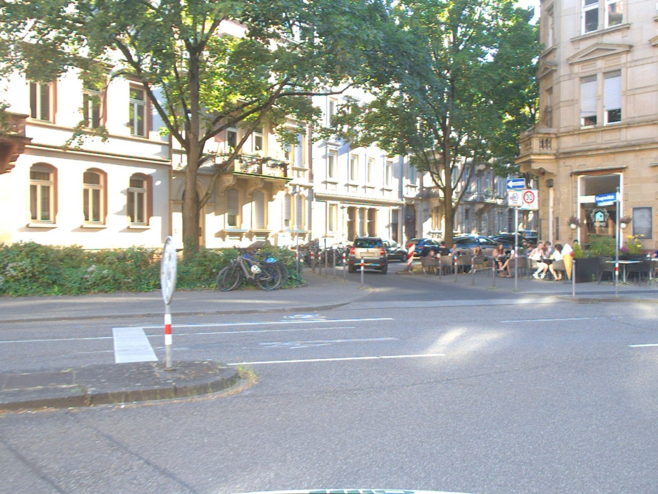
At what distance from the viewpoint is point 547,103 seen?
29698 mm

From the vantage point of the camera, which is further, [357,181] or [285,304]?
[357,181]

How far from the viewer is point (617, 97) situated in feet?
86.0

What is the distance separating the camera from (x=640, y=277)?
2387 cm

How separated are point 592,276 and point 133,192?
1969 centimetres

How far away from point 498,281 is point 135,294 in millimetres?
12659

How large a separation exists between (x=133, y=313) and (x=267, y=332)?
4.43m

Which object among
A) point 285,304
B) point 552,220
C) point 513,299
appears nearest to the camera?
point 285,304

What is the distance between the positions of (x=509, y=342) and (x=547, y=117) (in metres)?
21.9

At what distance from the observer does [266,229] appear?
37.8 meters

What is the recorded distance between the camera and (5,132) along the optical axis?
796 inches

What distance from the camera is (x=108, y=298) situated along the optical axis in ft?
55.6

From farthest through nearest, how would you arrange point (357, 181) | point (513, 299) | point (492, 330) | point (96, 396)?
point (357, 181) → point (513, 299) → point (492, 330) → point (96, 396)

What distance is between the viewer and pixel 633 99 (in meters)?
25.5

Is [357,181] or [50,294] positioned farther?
[357,181]

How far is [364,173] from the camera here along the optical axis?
46838 millimetres

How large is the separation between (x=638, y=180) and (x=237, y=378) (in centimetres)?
2286

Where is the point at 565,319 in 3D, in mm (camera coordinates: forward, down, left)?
(13159, 1367, -4683)

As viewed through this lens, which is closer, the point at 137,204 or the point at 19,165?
the point at 19,165

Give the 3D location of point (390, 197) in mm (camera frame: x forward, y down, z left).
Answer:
(49967, -3527, -4646)

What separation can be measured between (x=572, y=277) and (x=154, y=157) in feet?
62.4

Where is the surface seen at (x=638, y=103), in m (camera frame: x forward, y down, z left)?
(25.36, -5.21, -11.83)

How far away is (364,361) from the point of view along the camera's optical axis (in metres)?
8.17
